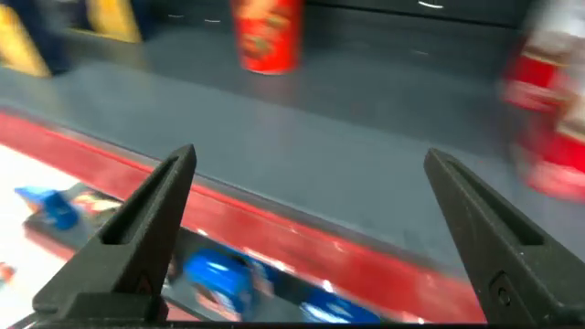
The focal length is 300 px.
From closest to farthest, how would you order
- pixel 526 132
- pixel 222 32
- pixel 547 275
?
pixel 547 275, pixel 526 132, pixel 222 32

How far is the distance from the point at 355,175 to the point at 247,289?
1.155 feet

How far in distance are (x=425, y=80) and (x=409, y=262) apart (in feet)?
0.750

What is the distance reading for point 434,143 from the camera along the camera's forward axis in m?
0.264

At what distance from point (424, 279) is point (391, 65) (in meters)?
0.263

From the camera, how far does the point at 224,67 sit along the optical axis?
364mm

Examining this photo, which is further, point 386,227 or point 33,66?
point 33,66

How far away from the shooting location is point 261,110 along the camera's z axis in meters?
0.300

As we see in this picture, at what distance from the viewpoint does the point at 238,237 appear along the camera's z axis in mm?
226

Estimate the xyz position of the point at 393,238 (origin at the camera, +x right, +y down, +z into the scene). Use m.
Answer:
(0.068, 0.049, 0.196)

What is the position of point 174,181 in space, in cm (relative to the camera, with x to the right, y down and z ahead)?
(-3.9, 0.6, 10.0)

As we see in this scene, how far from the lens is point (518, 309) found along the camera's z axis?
73 millimetres

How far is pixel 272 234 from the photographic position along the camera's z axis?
216 mm

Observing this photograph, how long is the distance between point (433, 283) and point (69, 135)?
1.040ft

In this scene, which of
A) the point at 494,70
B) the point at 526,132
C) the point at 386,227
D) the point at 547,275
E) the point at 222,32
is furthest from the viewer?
the point at 222,32

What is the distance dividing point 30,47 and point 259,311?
492mm

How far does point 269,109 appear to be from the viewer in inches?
11.86

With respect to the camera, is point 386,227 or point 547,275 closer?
point 547,275

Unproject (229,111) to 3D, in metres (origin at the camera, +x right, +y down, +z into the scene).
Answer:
(-0.061, -0.053, 0.298)

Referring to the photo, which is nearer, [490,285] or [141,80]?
[490,285]

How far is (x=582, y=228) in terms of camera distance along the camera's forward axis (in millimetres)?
202

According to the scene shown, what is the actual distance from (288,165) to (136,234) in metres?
0.169

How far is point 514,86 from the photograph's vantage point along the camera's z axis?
0.975 feet
